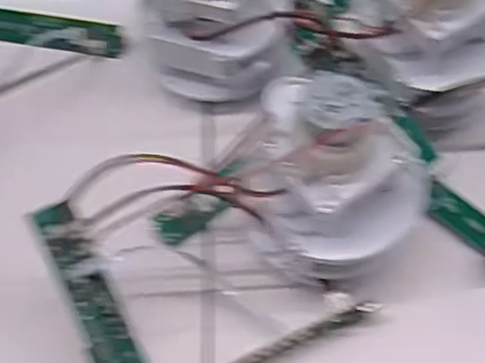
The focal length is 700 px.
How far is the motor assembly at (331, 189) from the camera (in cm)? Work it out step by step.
Opposite edges: (334, 72), (334, 280)
Physical size ≈ 8.0 cm
Size in the image = 280 - 72 = 208 px
Depth = focal length · physical size / size in the image = 700 · 8.0 / 208 = 26.9 cm
